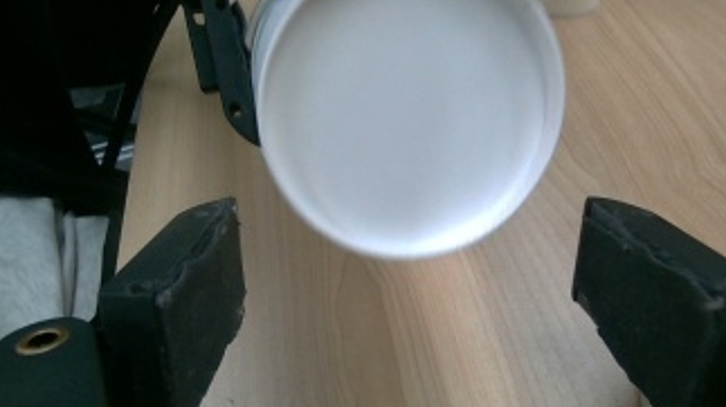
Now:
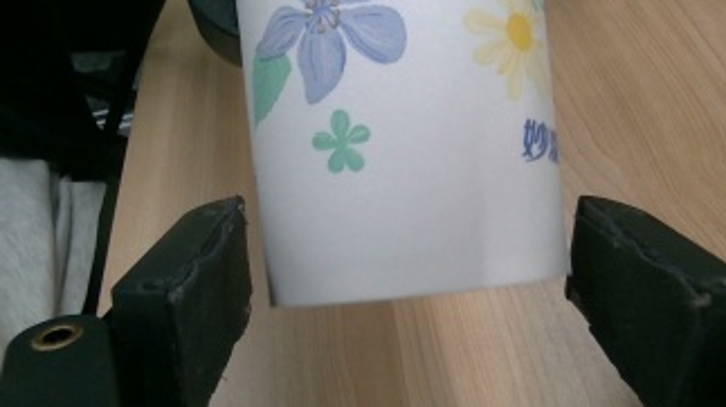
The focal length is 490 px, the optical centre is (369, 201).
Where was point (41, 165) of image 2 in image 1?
[46, 202]
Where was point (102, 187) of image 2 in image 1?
[104, 222]
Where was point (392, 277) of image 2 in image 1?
moved
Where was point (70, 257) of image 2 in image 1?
[77, 290]
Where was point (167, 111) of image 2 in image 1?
[166, 145]
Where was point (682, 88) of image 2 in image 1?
[652, 104]
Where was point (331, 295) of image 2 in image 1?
moved
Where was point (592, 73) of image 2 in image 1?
[568, 93]
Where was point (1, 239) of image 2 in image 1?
[11, 276]
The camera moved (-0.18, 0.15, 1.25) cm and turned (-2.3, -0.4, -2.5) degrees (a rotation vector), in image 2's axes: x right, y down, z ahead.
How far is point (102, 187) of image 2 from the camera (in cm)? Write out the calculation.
Same point in image 1: (104, 222)
Lens distortion: small
Corrected for the turn = (104, 222) rotated by (2.3, 0.4, 2.5) degrees = (108, 191)
Parallax in x = 108 - 102 = 6 px, too small to triangulate
Depth by eye ≈ 31.1 cm
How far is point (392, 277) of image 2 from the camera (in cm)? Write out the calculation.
Same point in image 1: it moved, so can't triangulate
Depth by eye ≈ 7.9 cm
